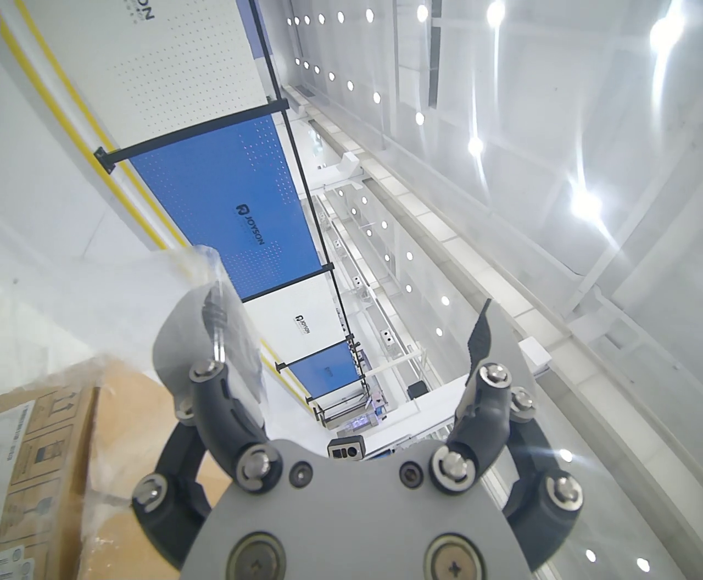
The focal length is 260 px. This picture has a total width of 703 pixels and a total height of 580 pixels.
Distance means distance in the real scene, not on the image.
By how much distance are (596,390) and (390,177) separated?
8782mm

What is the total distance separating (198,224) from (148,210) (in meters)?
0.331

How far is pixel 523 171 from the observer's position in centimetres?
585.1

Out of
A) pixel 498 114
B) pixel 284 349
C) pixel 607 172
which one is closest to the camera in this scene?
pixel 284 349

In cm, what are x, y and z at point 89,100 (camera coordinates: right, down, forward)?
(-148.9, -105.5, 130.3)

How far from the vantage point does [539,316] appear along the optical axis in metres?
6.686

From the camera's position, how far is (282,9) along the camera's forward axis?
9.206m

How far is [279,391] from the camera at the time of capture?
3490mm

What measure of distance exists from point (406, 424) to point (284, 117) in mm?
6460

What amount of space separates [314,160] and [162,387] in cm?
1165.1

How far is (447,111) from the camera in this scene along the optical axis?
684.0 centimetres

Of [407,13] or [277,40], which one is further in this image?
[277,40]

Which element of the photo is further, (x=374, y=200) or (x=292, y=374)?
(x=374, y=200)

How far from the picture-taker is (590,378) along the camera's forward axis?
5621mm

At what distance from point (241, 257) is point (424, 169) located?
7893 mm

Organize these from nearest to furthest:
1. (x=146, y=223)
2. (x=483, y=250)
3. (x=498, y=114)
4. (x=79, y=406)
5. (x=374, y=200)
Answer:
1. (x=79, y=406)
2. (x=146, y=223)
3. (x=498, y=114)
4. (x=483, y=250)
5. (x=374, y=200)

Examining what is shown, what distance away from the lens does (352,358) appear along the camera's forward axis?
4105mm

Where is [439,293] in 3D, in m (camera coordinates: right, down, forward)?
(2.703, 0.077, 8.616)

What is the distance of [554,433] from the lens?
6200mm

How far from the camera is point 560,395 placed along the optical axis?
6313mm

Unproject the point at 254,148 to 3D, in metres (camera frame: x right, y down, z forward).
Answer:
(-0.715, -0.987, 1.776)

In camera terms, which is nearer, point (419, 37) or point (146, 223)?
point (146, 223)

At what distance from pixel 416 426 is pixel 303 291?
4.990 m
